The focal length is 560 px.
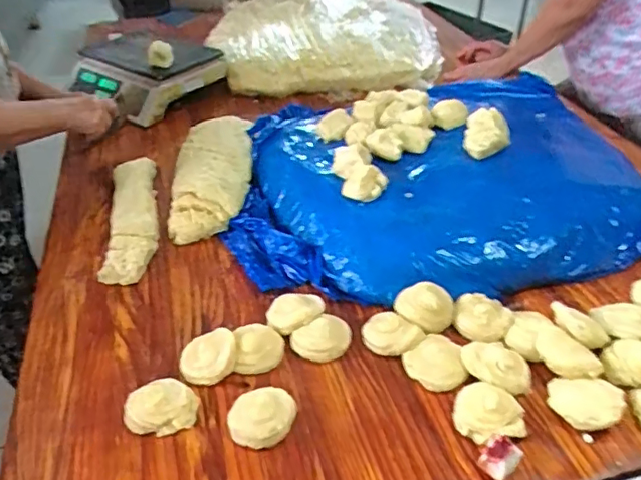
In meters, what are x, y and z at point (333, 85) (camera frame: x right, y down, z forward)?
(0.035, -0.425, 1.546)

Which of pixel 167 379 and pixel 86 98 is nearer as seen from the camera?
pixel 167 379

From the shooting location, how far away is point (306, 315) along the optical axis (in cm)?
80.0

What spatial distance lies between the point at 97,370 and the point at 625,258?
0.823 m

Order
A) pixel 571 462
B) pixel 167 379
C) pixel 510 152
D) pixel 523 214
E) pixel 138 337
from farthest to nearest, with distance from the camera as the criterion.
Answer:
pixel 510 152
pixel 523 214
pixel 138 337
pixel 167 379
pixel 571 462

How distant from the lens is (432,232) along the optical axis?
0.891m

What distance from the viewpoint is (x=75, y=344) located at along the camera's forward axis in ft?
2.695

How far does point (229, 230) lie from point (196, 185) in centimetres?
10.6

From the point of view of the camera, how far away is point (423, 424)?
2.257 ft

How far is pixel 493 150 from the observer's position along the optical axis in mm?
1021

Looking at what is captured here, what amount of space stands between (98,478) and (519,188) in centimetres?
76.0

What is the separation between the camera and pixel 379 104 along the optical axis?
3.860 ft

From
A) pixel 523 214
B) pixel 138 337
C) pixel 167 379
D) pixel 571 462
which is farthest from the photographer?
pixel 523 214

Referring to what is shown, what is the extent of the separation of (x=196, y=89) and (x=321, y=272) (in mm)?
816

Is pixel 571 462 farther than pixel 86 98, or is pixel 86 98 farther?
pixel 86 98

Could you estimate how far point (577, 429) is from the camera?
670 mm

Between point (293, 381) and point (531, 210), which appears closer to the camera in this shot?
point (293, 381)

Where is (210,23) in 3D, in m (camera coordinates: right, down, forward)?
(-0.397, -0.781, 2.025)

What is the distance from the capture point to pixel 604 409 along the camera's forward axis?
669 mm

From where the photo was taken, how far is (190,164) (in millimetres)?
1094

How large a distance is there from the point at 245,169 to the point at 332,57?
1.897 ft

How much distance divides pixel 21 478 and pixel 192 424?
0.642 ft

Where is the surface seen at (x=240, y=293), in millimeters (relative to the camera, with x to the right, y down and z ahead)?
(-126, 84, 882)
